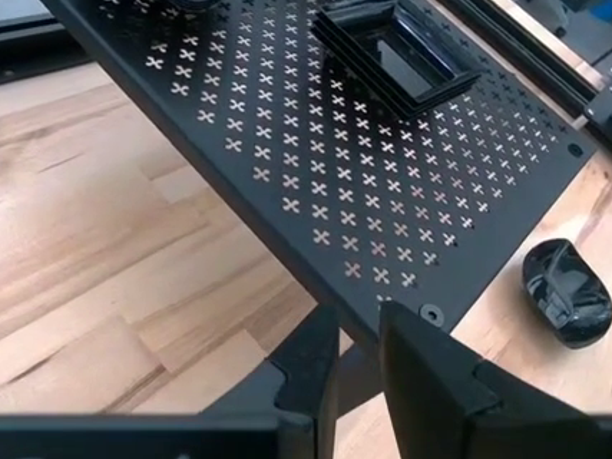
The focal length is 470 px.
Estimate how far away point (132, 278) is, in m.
0.273
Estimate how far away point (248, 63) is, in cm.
20.3
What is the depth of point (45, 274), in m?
0.257
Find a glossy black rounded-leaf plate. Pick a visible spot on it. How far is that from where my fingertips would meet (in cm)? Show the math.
Where the fingertips would meet: pixel (362, 326), depth ~ 11.0 cm
Glossy black rounded-leaf plate: pixel (565, 289), depth ~ 38.0 cm
Ahead = object depth - fingertip depth = 38.0 - 11.0 = 27.0 cm
Right of the fingertips ~ 19.3 cm
Down from the fingertips ~ 1.7 cm
Total distance = sqrt(ahead**2 + right**2 + down**2) = sqrt(27.0**2 + 19.3**2 + 1.7**2) = 33.2 cm
